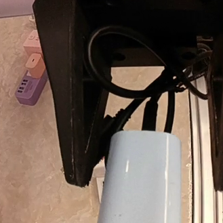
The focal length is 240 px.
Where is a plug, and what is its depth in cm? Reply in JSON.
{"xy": [139, 193], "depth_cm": 7.3}
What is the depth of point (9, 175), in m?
0.443
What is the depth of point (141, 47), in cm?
11.7
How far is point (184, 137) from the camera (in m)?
0.490
